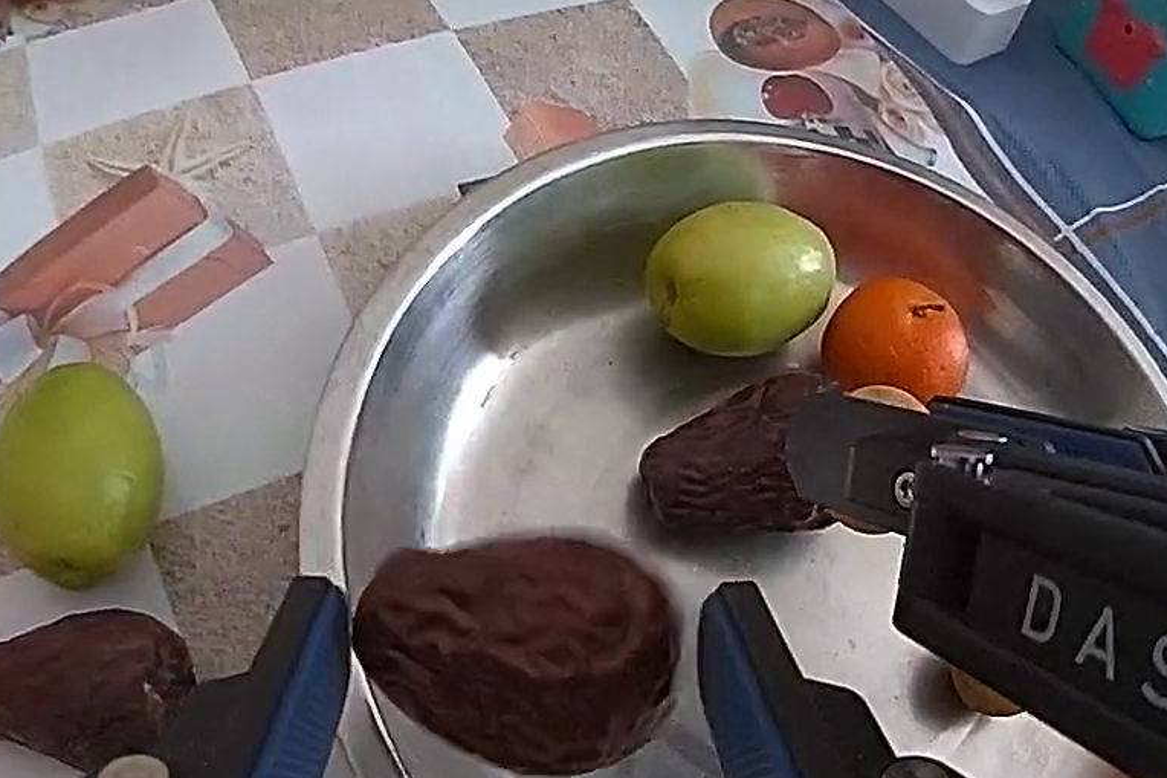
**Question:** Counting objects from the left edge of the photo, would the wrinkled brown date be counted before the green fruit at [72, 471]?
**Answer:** no

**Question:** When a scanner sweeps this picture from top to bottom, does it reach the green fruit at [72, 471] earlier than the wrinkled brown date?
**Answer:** yes

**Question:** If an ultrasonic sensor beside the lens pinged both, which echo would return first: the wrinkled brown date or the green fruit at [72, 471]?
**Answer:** the wrinkled brown date

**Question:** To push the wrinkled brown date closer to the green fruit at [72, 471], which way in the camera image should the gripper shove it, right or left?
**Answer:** left

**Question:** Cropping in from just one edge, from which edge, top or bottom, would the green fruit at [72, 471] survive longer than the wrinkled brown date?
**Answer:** bottom

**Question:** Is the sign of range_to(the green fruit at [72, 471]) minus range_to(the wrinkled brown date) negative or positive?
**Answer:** positive

